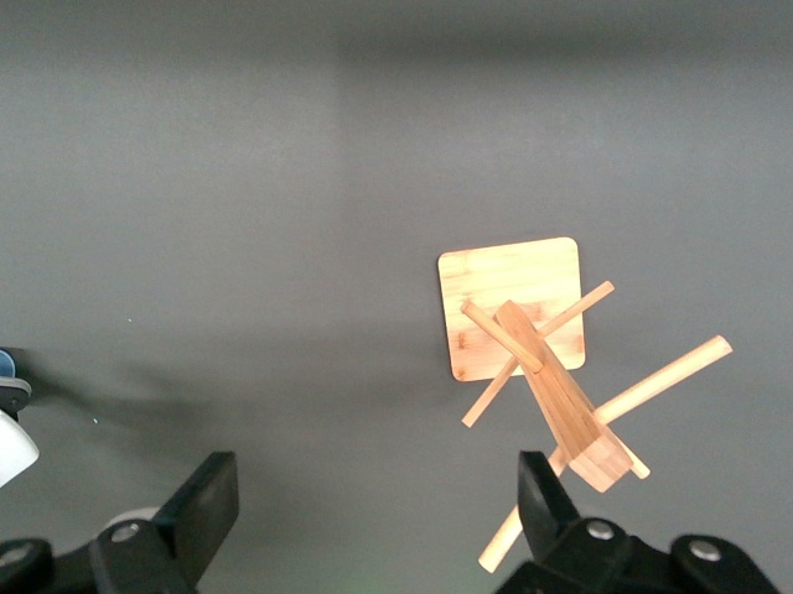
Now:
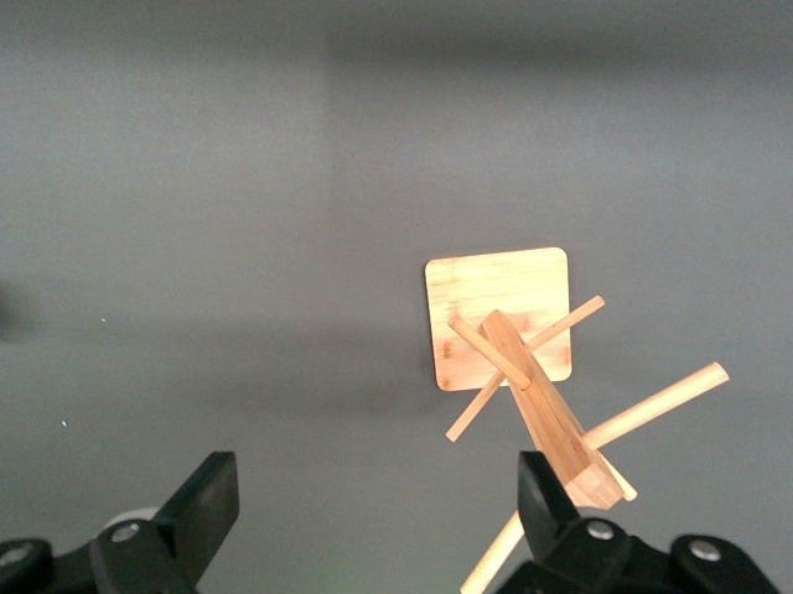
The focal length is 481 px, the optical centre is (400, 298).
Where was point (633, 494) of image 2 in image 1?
[645, 472]
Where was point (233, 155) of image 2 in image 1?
[249, 157]
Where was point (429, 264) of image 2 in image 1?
[442, 257]
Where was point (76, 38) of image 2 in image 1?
[98, 51]
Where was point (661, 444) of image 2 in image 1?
[677, 430]
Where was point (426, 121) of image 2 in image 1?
[435, 118]
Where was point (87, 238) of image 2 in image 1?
[112, 241]
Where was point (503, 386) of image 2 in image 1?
[517, 375]
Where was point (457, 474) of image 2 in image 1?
[475, 463]
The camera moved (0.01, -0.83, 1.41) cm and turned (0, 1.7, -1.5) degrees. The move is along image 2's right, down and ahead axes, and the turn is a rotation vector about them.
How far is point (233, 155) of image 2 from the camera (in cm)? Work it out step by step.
Match in image 1: (249, 157)
Lens distortion: small
Without the rotation = (249, 157) rotated by (0, -1.7, 1.5) degrees = (237, 151)
Shift in x = 237 − 233 = 4 px, too small to triangulate
Depth by eye ≈ 54.6 cm
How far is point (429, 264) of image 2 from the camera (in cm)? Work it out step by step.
Match in image 1: (442, 257)
Lens distortion: small
Without the rotation = (442, 257) rotated by (0, -1.7, 1.5) degrees = (429, 258)
Shift in y = 258 − 264 = -6 px, too small to triangulate
Depth by eye ≈ 54.9 cm
